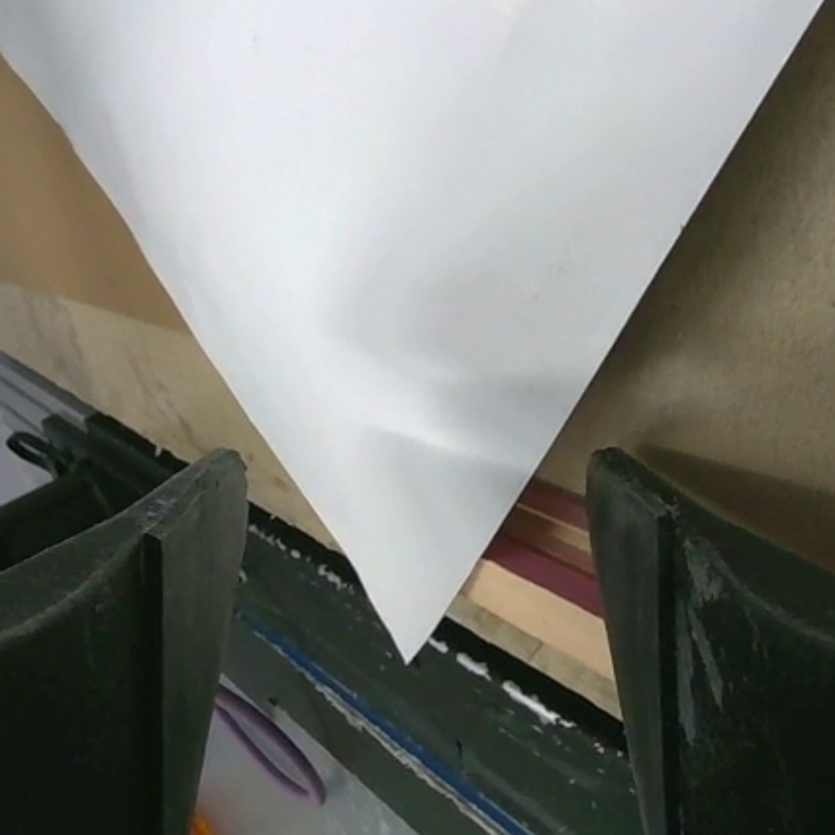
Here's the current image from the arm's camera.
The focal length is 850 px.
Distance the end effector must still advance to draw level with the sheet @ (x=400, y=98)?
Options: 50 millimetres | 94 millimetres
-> 50 millimetres
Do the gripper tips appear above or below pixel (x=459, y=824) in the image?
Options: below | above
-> above
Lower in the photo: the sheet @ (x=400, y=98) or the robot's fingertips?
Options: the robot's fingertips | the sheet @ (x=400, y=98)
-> the robot's fingertips
